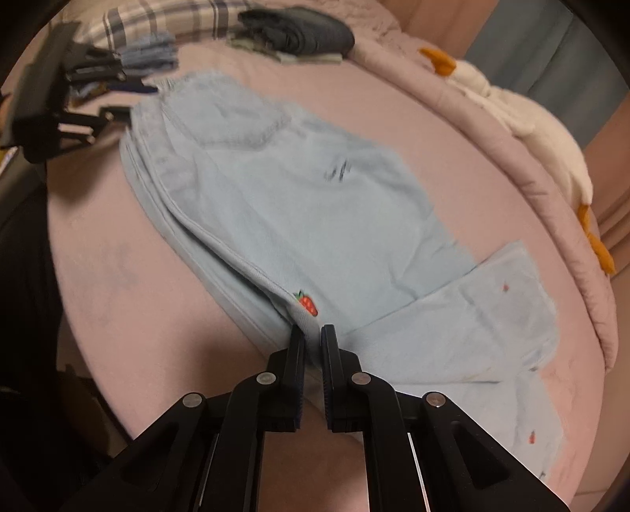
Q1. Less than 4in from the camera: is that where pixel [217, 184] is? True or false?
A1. False

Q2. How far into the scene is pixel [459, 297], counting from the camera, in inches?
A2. 6.0in

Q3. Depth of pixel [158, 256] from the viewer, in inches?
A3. 5.2in

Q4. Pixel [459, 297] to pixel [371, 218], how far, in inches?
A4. 3.4in

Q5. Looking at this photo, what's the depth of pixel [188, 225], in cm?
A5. 13.2cm

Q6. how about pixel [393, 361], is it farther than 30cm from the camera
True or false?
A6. False

